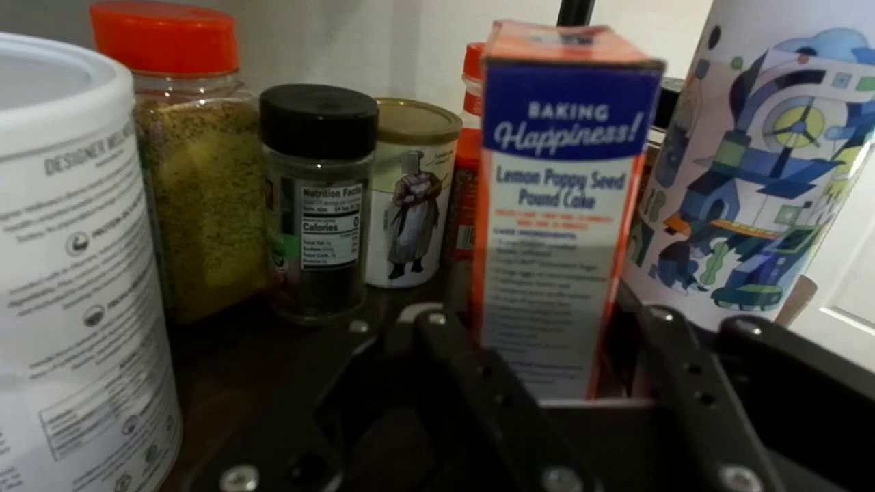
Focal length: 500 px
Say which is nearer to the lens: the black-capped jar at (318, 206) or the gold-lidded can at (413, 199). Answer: Depth-wise, of the black-capped jar at (318, 206) and the gold-lidded can at (413, 199), the nearer is the black-capped jar.
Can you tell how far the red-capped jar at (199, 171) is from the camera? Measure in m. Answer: The estimated depth of the red-capped jar at (199, 171) from the camera is 0.225 metres.
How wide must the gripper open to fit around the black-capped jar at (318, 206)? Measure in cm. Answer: To grasp the black-capped jar at (318, 206), the gripper must open about 5.0 centimetres.
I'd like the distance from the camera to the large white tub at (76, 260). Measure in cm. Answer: The z-distance from the camera to the large white tub at (76, 260) is 12.4 centimetres.
